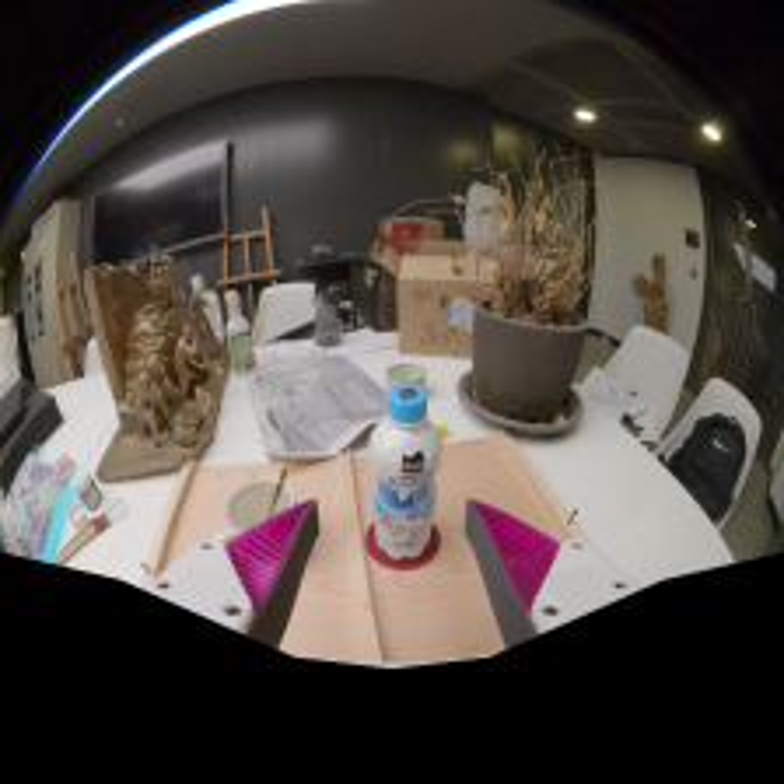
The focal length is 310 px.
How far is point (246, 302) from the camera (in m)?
2.165
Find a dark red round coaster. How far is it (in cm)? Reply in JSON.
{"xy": [435, 544], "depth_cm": 33.5}
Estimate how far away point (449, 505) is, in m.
0.393
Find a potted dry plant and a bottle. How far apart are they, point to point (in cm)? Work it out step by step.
Potted dry plant: pixel (530, 337), depth ≈ 45.5 cm
Bottle: pixel (407, 449), depth ≈ 23.5 cm
Gap in the image plane ≈ 24.7 cm
Depth gap = 45.5 − 23.5 = 22.0 cm
Straight-line distance = √(gap in the image plane² + depth gap²) = √(24.7² + 22.0²) = 33.1 cm
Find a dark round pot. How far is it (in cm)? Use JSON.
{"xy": [519, 372], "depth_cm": 49.0}
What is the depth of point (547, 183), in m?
2.470
